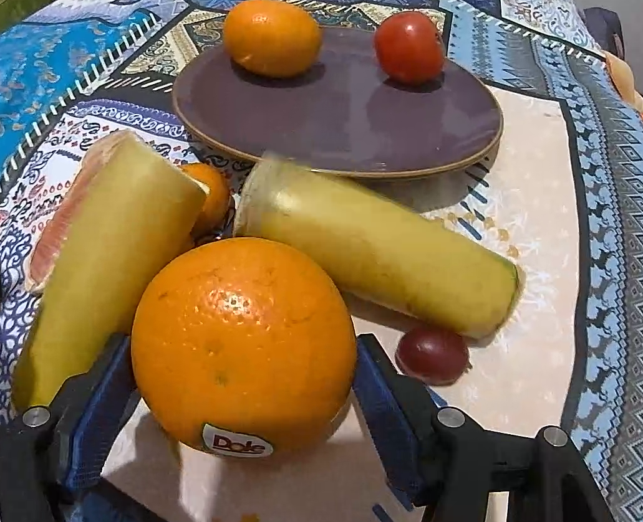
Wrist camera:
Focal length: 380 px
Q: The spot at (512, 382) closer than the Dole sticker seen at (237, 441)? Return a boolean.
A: False
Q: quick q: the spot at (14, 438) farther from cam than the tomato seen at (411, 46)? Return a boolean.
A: False
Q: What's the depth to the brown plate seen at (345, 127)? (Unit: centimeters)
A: 20.4 cm.
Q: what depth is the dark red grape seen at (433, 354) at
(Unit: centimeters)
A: 13.3 cm.
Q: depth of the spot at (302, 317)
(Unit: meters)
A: 0.091 m.
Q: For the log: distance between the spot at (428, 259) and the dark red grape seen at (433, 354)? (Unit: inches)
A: 1.4 in.
